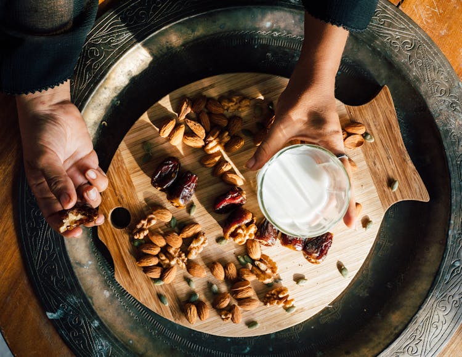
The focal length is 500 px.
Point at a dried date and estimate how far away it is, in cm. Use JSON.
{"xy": [166, 173], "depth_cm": 53.5}
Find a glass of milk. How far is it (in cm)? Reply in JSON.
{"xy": [303, 191], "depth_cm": 47.8}
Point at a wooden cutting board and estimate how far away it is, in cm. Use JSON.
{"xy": [209, 186], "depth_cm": 54.8}
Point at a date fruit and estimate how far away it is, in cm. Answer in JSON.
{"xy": [182, 189], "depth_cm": 53.0}
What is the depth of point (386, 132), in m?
0.557
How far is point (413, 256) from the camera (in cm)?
58.2
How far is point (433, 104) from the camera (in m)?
0.574
